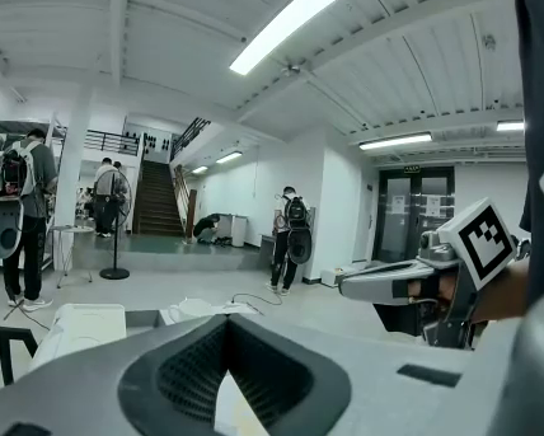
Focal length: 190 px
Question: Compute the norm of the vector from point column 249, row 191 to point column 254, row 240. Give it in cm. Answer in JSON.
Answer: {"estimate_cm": 126}

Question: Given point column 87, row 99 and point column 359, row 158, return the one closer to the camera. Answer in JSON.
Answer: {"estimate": "point column 87, row 99"}

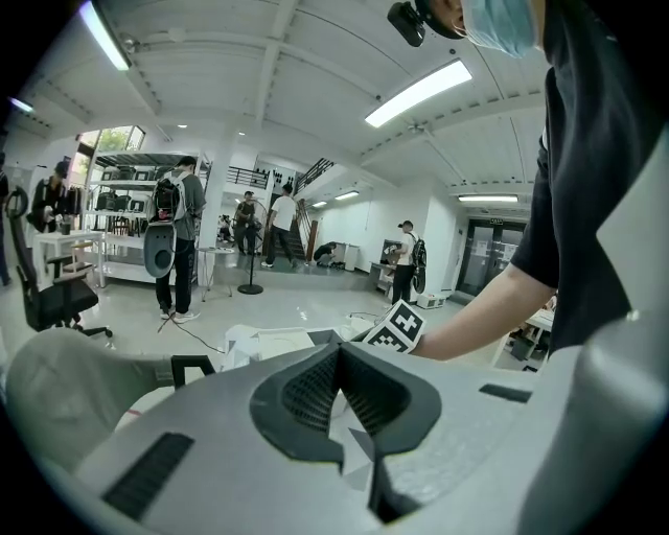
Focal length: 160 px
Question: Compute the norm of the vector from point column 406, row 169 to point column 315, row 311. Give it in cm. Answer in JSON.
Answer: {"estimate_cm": 344}

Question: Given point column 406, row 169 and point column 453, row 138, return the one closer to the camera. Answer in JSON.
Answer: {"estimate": "point column 453, row 138"}

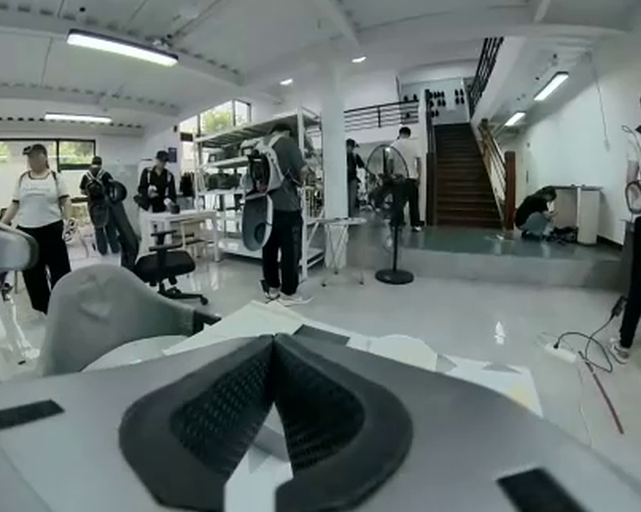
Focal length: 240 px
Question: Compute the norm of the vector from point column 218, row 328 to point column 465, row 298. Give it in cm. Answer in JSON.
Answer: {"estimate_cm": 239}

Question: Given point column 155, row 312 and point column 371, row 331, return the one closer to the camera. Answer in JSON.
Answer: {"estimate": "point column 155, row 312"}

